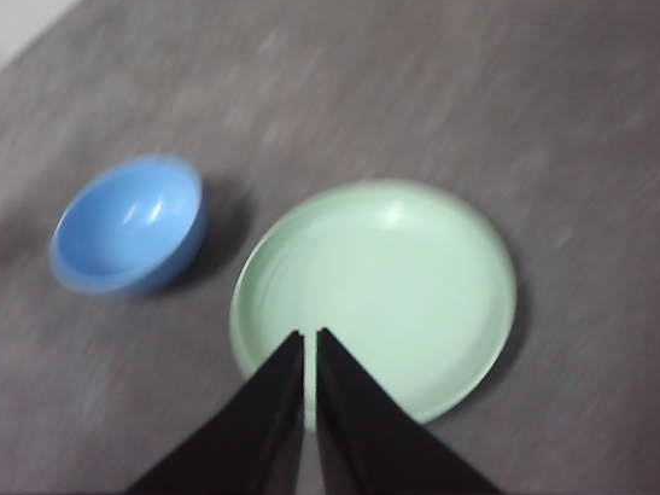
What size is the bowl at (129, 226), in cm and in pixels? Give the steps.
Actual size: about 13.5 cm
Edges: (56, 227), (206, 222)
Size in the image = sqrt((206 - 56)^2 + (227 - 222)^2) = 150 px
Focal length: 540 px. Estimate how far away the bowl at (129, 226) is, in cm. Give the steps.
Depth = focal length * actual size / size in the image = 540 * 13.5 / 150 = 48.6 cm
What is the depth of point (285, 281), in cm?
43.4
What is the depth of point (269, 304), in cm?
42.5
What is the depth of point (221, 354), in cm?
41.6
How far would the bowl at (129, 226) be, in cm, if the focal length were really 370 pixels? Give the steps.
Depth = focal length * actual size / size in the image = 370 * 13.5 / 150 = 33.3 cm
